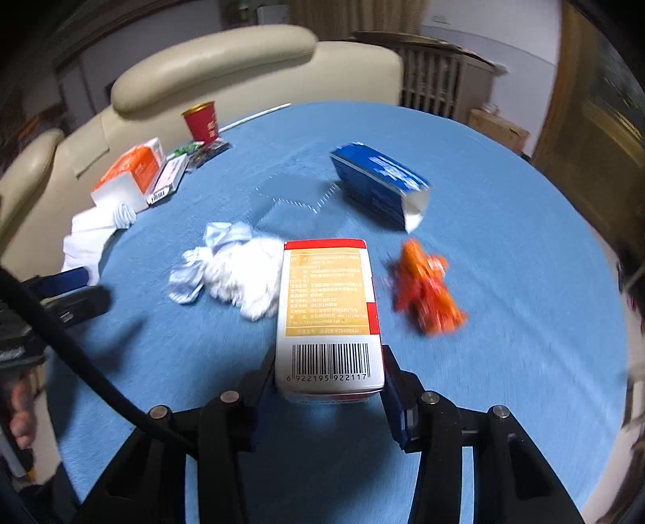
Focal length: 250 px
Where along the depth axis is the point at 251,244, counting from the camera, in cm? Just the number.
15.6
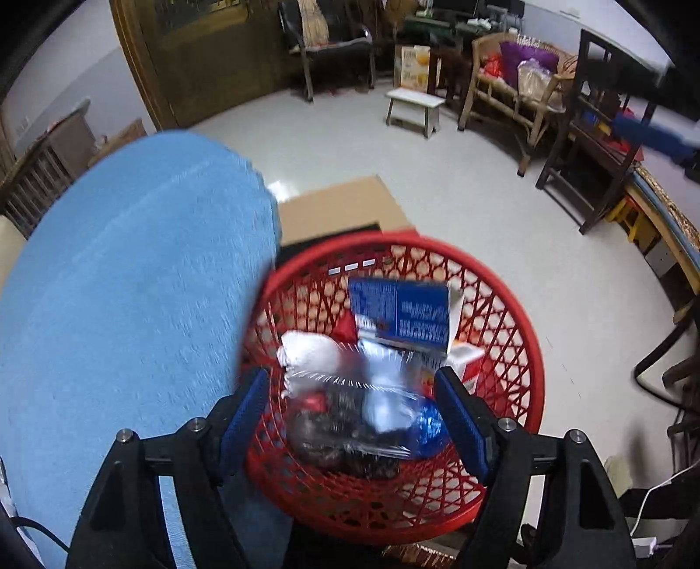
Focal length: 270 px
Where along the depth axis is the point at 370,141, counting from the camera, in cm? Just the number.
126.8
